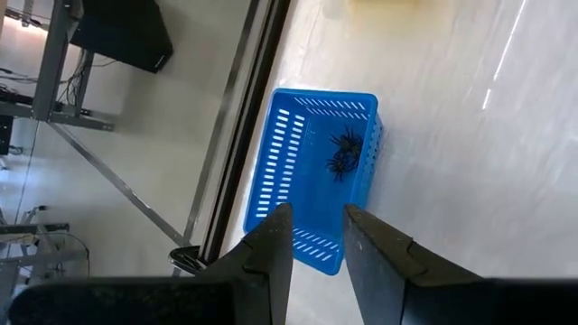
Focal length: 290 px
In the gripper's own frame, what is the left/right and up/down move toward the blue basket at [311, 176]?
11 mm to the right, then 67 mm down
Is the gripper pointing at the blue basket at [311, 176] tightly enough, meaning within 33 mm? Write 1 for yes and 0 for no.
0
